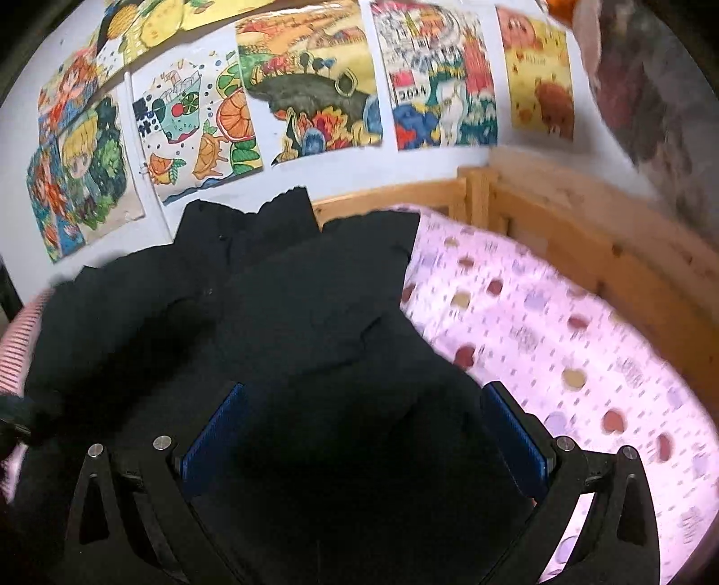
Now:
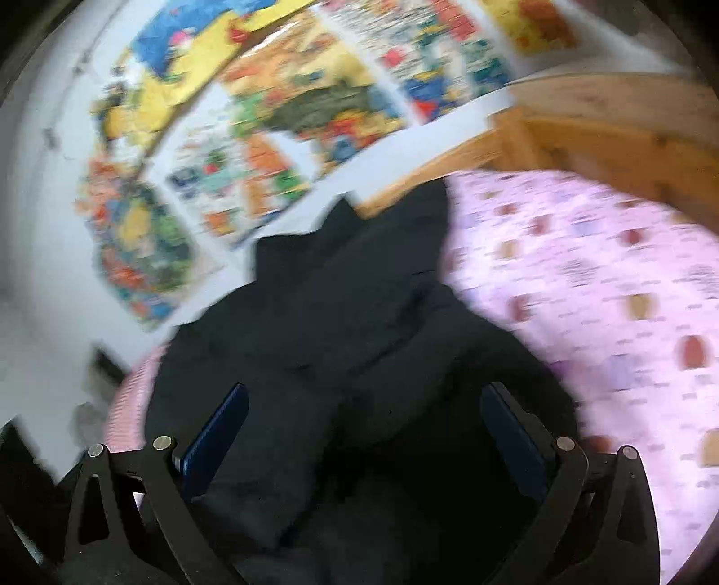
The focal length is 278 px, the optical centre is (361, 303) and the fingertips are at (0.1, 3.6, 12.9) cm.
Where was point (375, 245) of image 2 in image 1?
[343, 256]
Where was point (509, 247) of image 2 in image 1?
[467, 298]
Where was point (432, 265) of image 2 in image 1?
[398, 294]
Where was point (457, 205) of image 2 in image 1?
[421, 242]
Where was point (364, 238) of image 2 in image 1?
[326, 243]
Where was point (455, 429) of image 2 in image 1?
[412, 452]
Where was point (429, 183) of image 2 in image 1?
[401, 213]
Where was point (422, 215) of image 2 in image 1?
[397, 244]
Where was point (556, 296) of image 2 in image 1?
[504, 354]
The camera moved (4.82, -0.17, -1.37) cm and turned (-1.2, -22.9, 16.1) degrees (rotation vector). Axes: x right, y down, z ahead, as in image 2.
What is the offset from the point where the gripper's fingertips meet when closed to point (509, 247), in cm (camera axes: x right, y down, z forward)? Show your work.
Match in image 1: (467, 298)
Lens distortion: too large to triangulate
Estimated depth ~ 18.2 cm
Right of the camera ~ 11.0 cm
Down from the camera ~ -4.2 cm
Offset = (right, down, depth) - fingertips = (11.0, -4.2, 18.2) - (0.1, 3.6, 12.9) = (10.9, -7.8, 5.3) cm
Between the fingers? no
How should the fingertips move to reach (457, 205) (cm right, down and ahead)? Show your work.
Match in image 1: (421, 242)
Lens distortion: too large to triangulate
Estimated depth ~ 26.8 cm
Right of the camera ~ 10.2 cm
Down from the camera ~ -10.4 cm
Offset = (right, down, depth) - fingertips = (10.2, -10.4, 26.8) - (0.1, 3.6, 12.9) = (10.1, -14.0, 13.9) cm
Between the fingers? no
